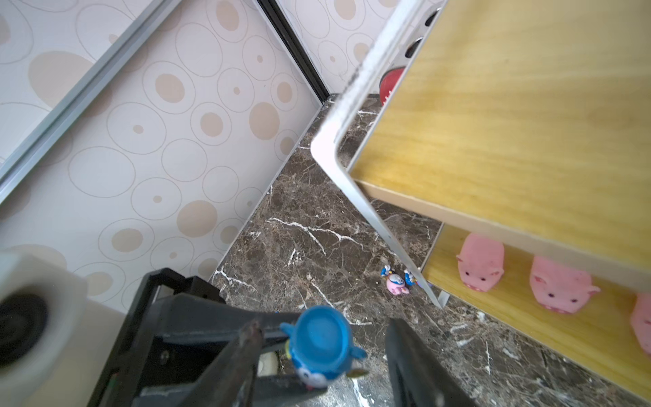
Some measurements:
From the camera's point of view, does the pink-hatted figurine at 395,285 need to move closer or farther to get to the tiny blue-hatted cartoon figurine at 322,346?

closer

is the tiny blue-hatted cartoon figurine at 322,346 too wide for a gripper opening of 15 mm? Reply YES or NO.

YES

